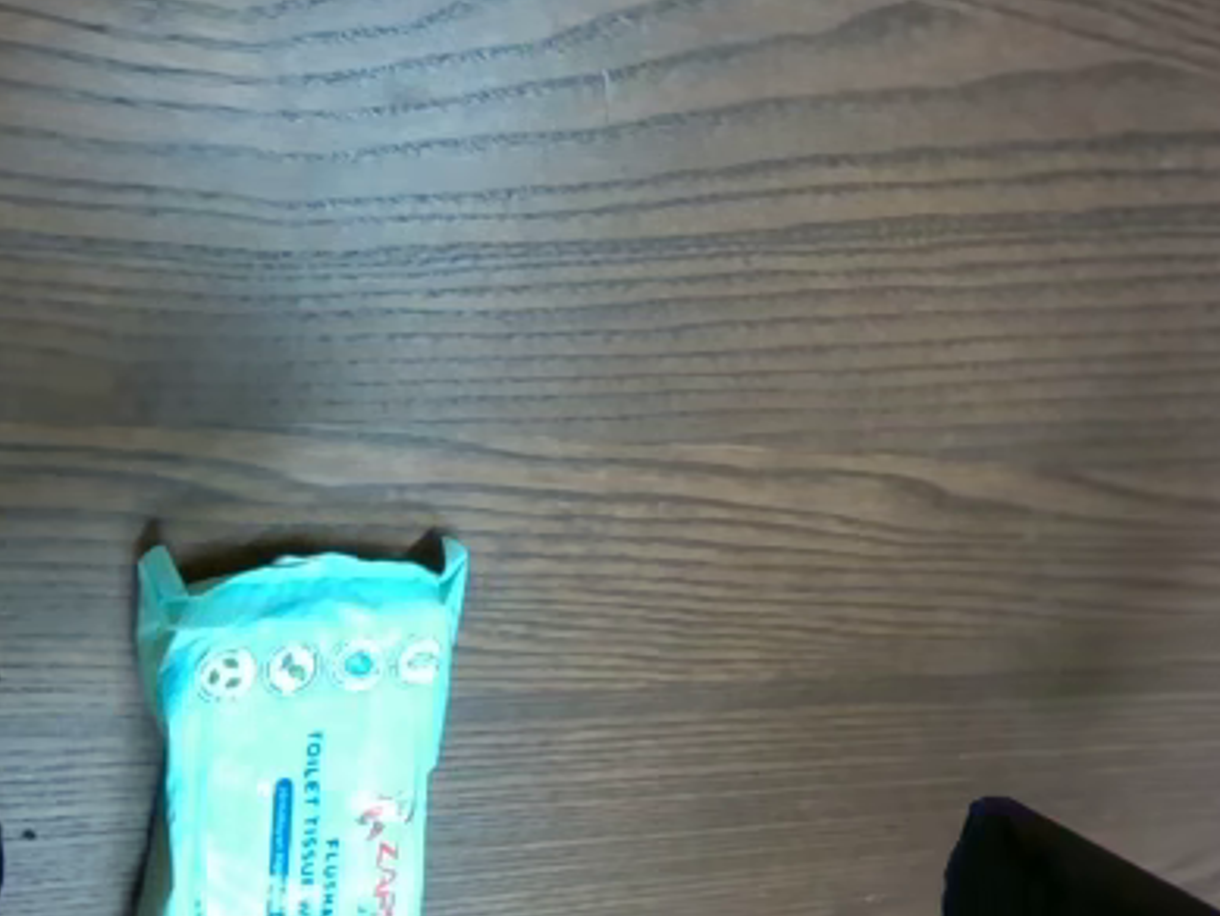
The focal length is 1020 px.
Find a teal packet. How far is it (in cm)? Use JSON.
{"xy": [293, 650], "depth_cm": 23.1}
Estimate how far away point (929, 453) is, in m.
0.303
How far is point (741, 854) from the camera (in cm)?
33.1
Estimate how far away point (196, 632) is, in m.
0.222
